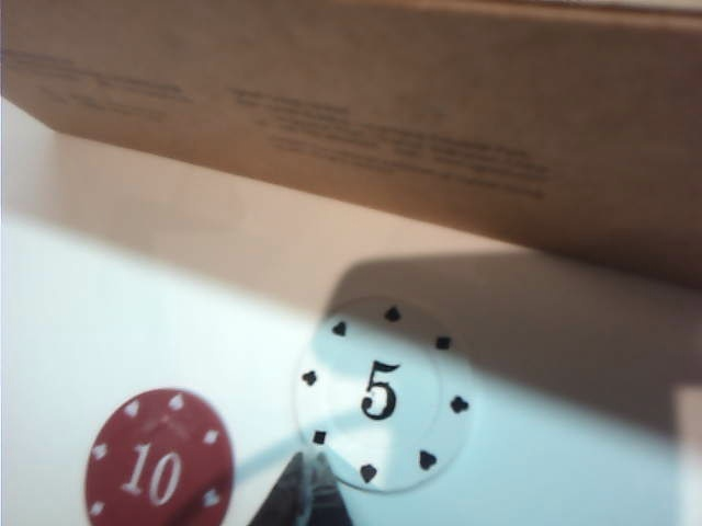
the long brown rectangular box @ (528, 123) position wrt fingertips (cm; use signs: + is right and down and forward): [3.0, -6.4, 0.1]
fingers-to-dark red chip @ (159, 462) vertical offset, gripper frame (cm; positive means down): 1.8
the white chip @ (386, 388) in-plane end effector correction (cm; use signs: + is right and down): [1.5, -0.3]
